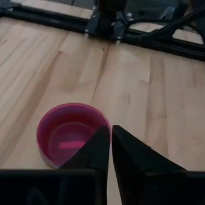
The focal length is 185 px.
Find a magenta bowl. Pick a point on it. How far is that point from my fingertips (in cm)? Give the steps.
Where the fingertips would meet: pixel (113, 136), depth ~ 11.0 cm
Magenta bowl: pixel (69, 134), depth ~ 33.4 cm
Forward = object depth - fingertip depth = 33.4 - 11.0 = 22.4 cm
Right of the fingertips ~ -5.8 cm
Down from the fingertips ~ 3.5 cm
Straight-line distance = sqrt(forward**2 + right**2 + down**2) = sqrt(22.4**2 + (-5.8)**2 + 3.5**2) = 23.4 cm
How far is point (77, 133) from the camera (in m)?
0.337
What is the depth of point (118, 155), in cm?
9.2
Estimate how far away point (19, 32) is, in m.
0.580
